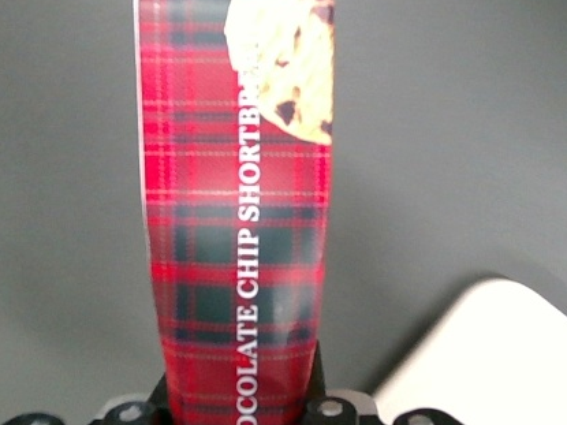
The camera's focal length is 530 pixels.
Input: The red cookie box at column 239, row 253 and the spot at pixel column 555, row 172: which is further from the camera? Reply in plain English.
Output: Seen from the camera, of the red cookie box at column 239, row 253 and the spot at pixel column 555, row 172 the further one is the spot at pixel column 555, row 172.
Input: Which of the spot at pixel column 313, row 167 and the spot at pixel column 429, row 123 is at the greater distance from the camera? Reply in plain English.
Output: Between the spot at pixel column 313, row 167 and the spot at pixel column 429, row 123, the object deeper in the scene is the spot at pixel column 429, row 123.
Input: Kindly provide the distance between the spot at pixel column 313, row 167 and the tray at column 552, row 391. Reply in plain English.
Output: The vector from the spot at pixel column 313, row 167 to the tray at column 552, row 391 has a length of 37 cm.
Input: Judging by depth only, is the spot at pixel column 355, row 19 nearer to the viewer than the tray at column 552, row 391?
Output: yes
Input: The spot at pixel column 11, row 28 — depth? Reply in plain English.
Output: The camera is separated from the spot at pixel column 11, row 28 by 34 cm.
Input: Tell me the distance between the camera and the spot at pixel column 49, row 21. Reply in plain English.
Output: The distance from the camera to the spot at pixel column 49, row 21 is 34 cm.
